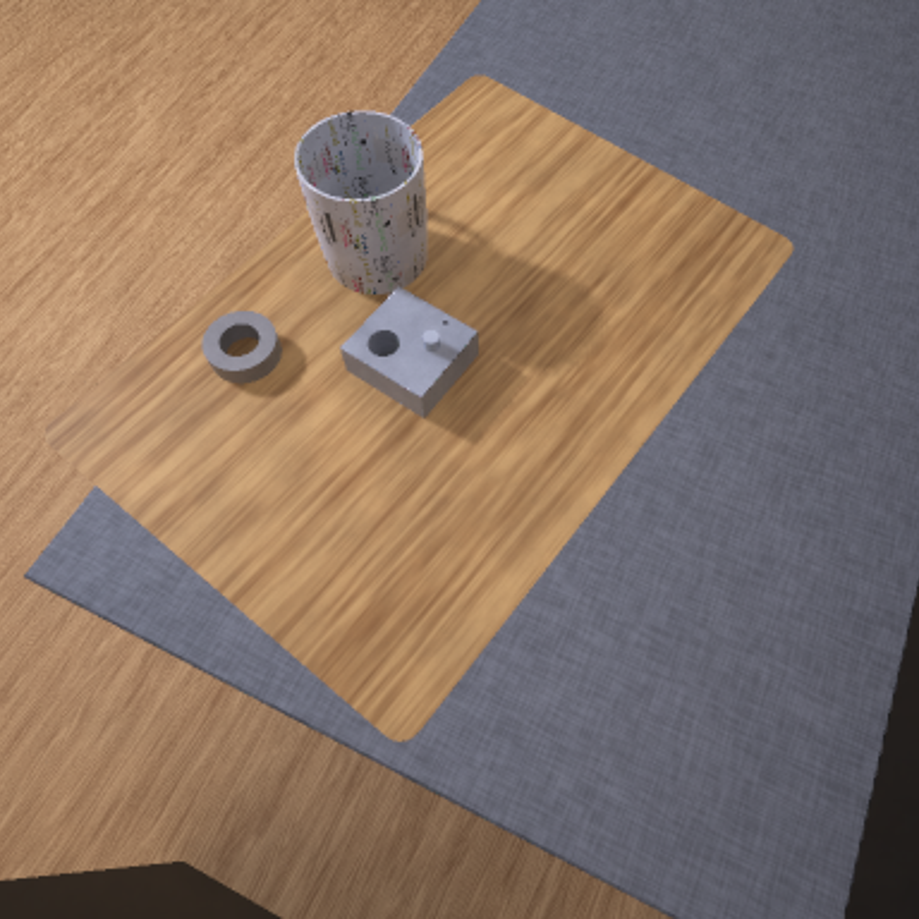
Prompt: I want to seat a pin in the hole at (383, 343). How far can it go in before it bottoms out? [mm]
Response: 31

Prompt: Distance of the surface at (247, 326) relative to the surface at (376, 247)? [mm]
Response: 125

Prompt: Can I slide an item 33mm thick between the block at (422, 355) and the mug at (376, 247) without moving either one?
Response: No

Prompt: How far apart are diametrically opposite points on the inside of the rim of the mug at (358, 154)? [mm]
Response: 92

